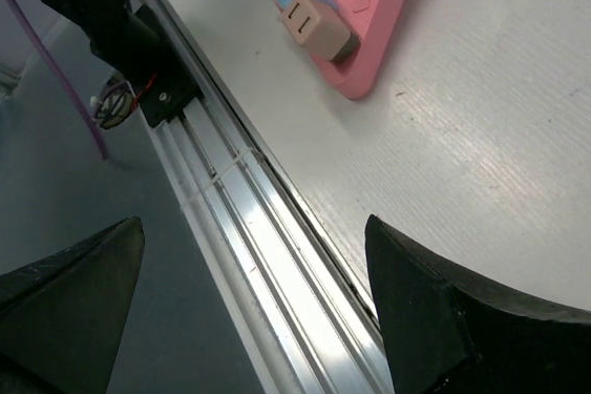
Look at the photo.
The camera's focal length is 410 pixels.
| real length of the beige plug | 5.6 centimeters. |
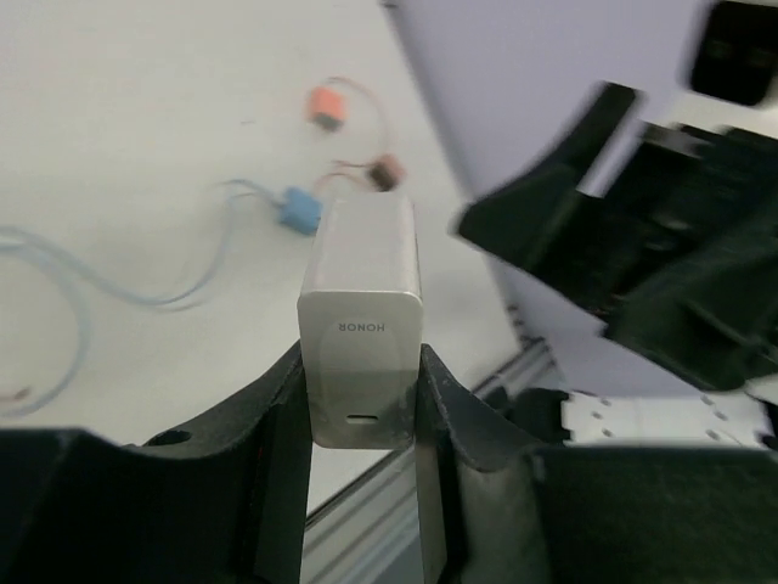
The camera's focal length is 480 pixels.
| real length of the adapter at 360,297 | 7.6 centimeters. |
